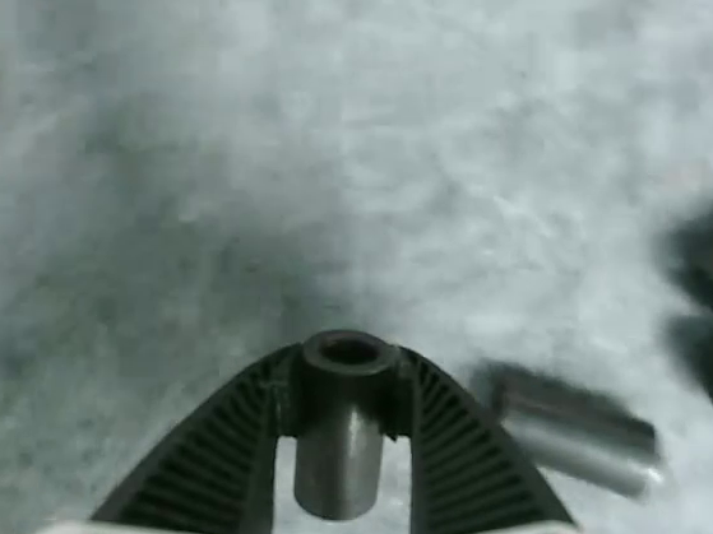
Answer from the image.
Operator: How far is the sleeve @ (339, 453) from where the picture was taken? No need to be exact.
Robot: 11 centimeters
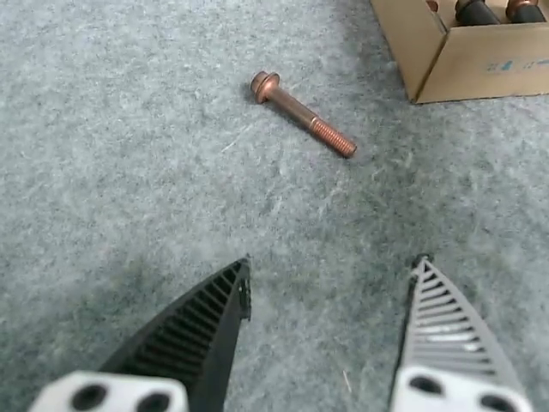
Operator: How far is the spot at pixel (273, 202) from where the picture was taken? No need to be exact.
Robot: 21 centimeters
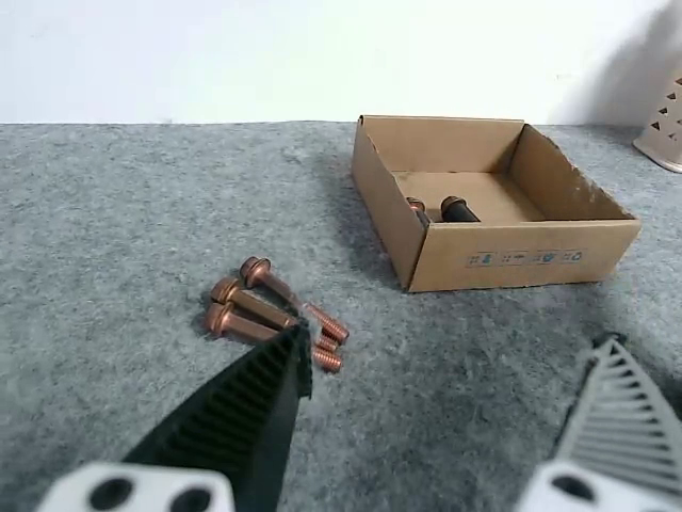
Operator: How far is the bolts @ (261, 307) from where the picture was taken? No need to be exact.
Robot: 27 centimeters
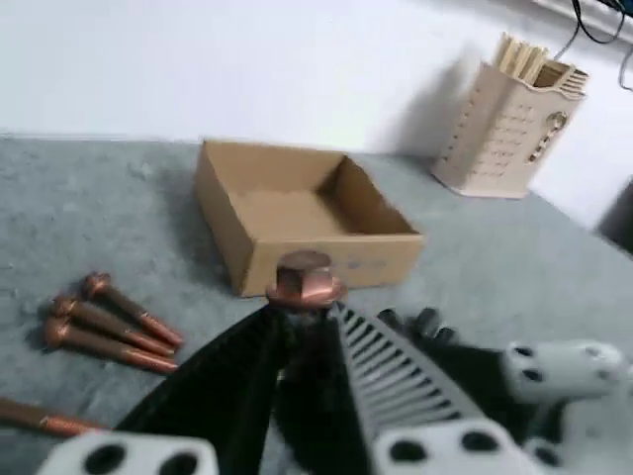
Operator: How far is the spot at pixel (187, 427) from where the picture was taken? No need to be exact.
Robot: 8 centimeters
